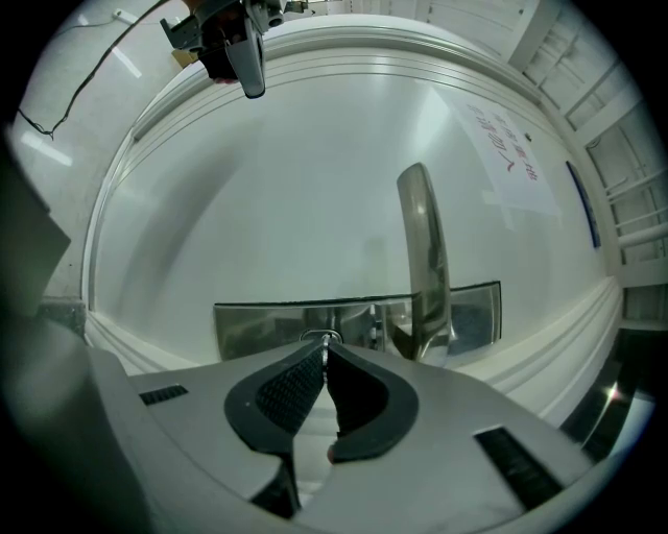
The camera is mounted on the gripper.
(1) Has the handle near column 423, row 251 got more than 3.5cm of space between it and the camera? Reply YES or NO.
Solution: YES
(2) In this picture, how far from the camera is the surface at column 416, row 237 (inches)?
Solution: 3.4in
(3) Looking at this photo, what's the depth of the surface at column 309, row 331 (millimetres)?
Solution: 141mm
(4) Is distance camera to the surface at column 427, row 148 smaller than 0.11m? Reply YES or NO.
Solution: NO
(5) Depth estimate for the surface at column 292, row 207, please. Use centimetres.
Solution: 16.8cm
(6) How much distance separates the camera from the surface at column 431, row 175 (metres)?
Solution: 0.159m
